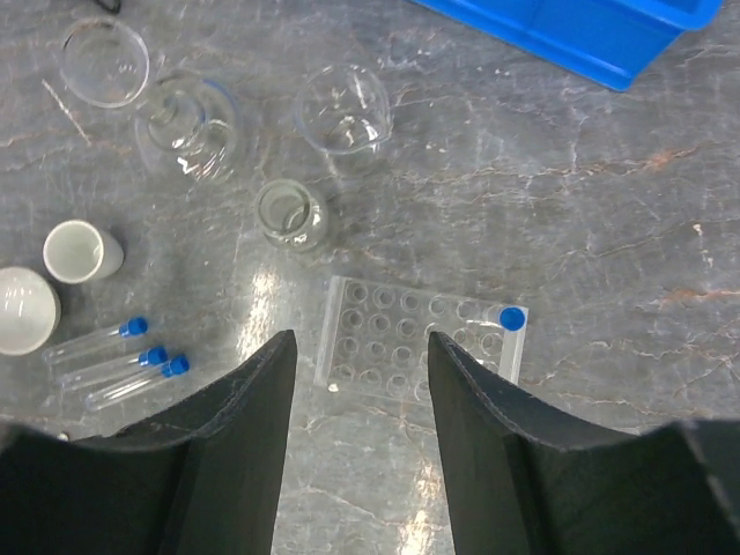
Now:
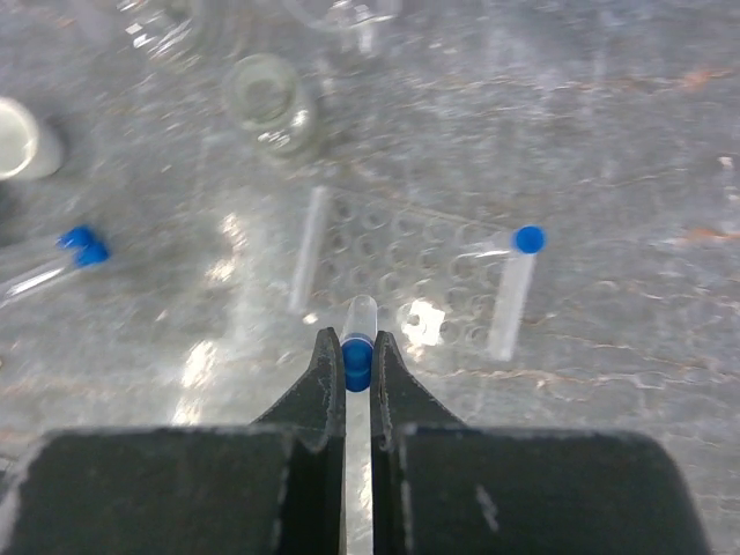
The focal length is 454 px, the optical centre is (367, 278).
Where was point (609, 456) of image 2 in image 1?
on the gripper
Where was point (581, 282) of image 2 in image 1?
[575, 344]
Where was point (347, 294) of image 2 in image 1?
[364, 365]
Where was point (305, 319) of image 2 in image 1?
[329, 388]
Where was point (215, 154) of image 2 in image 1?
[247, 249]
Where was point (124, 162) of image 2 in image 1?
[172, 260]
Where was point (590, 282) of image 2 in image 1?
[584, 343]
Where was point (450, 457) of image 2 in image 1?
on the gripper
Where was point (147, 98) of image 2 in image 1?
[190, 206]
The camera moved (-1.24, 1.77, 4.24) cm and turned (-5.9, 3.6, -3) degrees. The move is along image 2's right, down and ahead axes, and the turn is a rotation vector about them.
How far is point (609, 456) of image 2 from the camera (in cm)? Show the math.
In image 1: it moves with the camera, so can't triangulate
Depth by eye ≈ 3.3 cm
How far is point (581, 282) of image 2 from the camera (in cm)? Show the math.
In image 1: (575, 344)
Lens distortion: small
Without the rotation = (575, 344) rotated by (5.9, -3.6, 3) degrees = (537, 305)
Disparity in x = 537 - 581 = -44 px
Pixels from centre = 537 - 367 = 170 px
Depth = (focal length × move right - pixels from centre × move ahead) / disparity = (454 × (-1.24) - 170 × 4.24) / (-44) = (-562.96 - 720.8) / (-44) = -1283.76 / (-44) = 29.2 cm
